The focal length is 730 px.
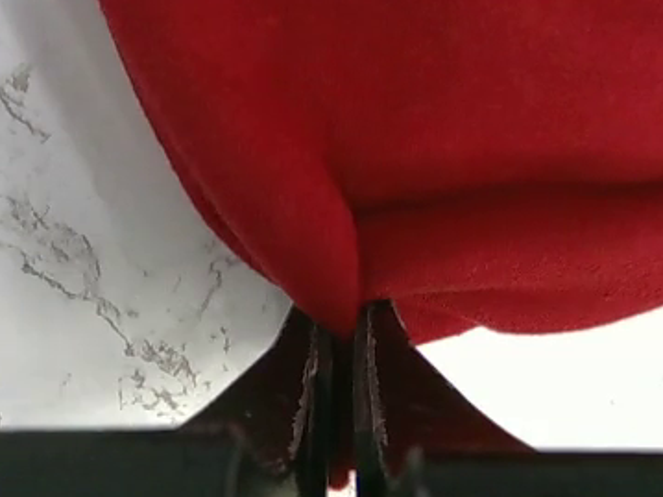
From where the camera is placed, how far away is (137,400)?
0.480ft

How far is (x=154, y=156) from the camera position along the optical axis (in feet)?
0.413

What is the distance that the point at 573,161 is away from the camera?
158mm

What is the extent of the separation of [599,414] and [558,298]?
0.068 m

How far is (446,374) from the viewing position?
0.180 meters

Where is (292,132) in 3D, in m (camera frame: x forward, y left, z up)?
(0.127, 0.007, 0.021)

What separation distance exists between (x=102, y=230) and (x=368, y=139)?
51 mm

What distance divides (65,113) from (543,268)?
0.330 ft

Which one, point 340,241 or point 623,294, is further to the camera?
point 623,294

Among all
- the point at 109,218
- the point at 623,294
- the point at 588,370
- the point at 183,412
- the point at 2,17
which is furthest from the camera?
the point at 588,370

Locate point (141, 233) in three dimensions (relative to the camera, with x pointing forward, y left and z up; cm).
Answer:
(13.1, 3.4, 0.3)

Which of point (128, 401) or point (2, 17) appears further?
point (128, 401)

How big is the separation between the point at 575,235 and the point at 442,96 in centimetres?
4.5

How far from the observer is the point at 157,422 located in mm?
151

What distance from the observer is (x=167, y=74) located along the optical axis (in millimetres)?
114

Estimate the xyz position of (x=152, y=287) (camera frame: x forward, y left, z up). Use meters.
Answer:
(0.137, 0.033, -0.007)

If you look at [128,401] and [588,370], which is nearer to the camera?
[128,401]

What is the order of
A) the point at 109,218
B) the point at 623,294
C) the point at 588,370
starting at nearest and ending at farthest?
the point at 109,218 → the point at 623,294 → the point at 588,370

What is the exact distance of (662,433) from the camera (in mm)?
236

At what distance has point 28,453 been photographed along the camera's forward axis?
3.5 cm

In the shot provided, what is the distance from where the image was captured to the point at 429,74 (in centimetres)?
13.6

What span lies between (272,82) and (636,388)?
6.18 inches

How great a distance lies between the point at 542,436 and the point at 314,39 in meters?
0.138
